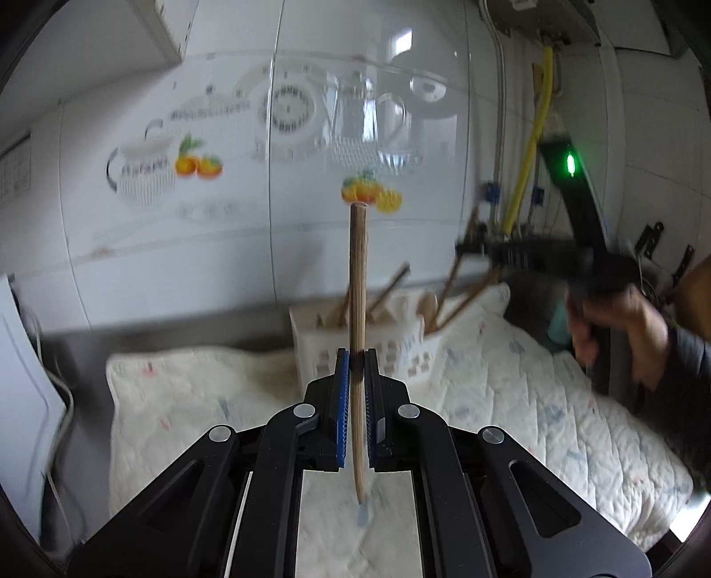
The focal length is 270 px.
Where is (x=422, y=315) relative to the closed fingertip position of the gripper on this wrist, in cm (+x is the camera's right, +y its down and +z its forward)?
(9.0, 0.5, 24.8)

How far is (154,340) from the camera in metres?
0.312

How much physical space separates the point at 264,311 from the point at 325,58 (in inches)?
14.60

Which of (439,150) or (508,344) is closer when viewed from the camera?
(439,150)

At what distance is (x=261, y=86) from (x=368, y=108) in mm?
151

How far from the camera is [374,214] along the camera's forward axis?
400 mm

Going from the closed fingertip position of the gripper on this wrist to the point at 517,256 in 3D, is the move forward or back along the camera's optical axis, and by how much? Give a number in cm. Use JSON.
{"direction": "forward", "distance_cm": 4.0}

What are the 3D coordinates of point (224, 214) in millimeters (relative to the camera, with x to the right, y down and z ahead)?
(-173, -95, 315)

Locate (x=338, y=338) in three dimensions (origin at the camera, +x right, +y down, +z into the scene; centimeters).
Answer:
(-2.0, 5.3, 28.5)

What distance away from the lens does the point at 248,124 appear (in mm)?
279

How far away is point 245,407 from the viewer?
0.336 meters

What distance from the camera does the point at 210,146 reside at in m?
0.271

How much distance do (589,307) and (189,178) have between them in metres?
0.434

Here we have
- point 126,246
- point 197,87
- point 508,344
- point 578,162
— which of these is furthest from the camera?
point 508,344

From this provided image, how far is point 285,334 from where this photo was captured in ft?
1.292

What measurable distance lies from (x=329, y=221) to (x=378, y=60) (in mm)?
260

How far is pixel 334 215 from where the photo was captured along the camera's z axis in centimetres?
37.6

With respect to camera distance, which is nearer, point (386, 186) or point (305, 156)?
point (305, 156)

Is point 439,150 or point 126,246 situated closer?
point 126,246

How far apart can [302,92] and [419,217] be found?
0.872 feet

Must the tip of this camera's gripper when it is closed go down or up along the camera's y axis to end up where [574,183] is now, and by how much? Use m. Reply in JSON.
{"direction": "up", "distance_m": 0.105}

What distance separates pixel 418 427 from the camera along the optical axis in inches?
2.79

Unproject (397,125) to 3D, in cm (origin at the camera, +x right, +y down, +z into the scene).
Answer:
(5.8, -24.0, 35.3)

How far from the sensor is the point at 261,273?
36.8cm

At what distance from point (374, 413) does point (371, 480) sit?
24.7cm

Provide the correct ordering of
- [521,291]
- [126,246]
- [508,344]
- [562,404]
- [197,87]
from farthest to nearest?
[521,291] → [508,344] → [562,404] → [126,246] → [197,87]

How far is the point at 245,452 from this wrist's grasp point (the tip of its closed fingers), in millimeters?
75
